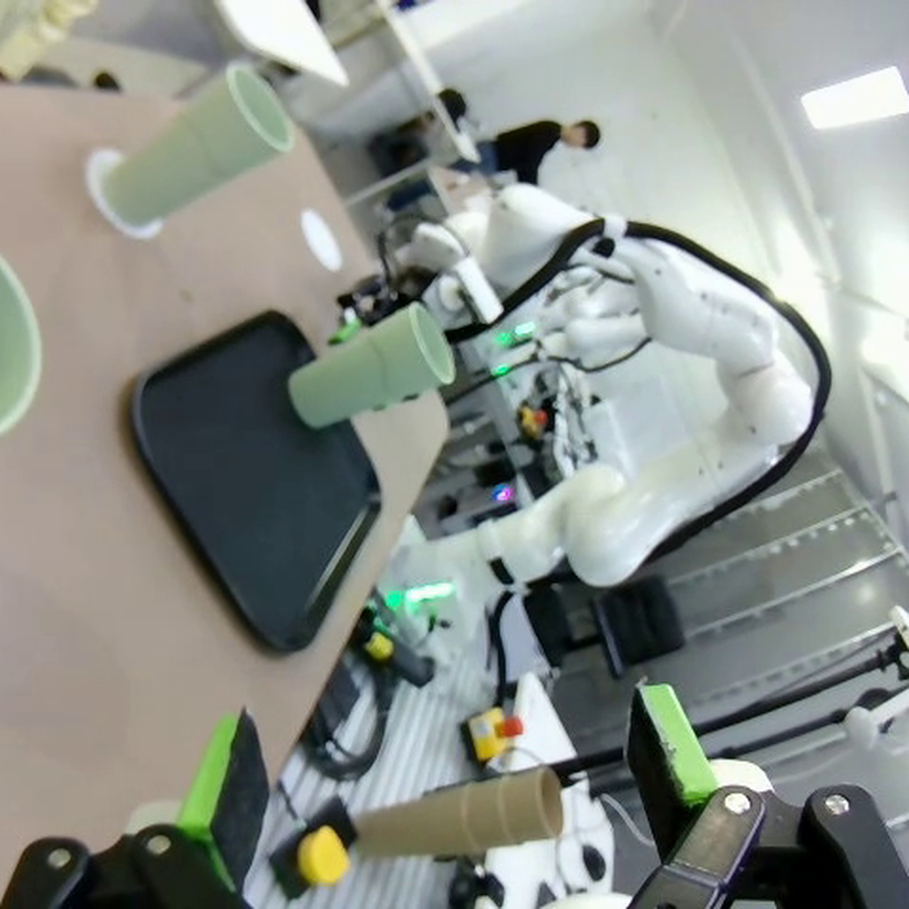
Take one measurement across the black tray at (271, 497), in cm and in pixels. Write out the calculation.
True size ~ 26.2 cm
Opposite edges: (197, 349), (331, 601)
Apparent size = sqrt((331 - 197)**2 + (601 - 349)**2) = 285 px
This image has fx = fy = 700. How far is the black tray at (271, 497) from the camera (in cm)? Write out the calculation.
Depth = focal length * true size / apparent size = 700 * 26.2 / 285 = 64.4 cm
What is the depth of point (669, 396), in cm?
264.3
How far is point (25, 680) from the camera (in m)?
0.336
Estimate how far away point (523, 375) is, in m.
2.664
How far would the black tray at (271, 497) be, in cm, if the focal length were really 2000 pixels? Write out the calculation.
Depth = focal length * true size / apparent size = 2000 * 26.2 / 285 = 183.9 cm
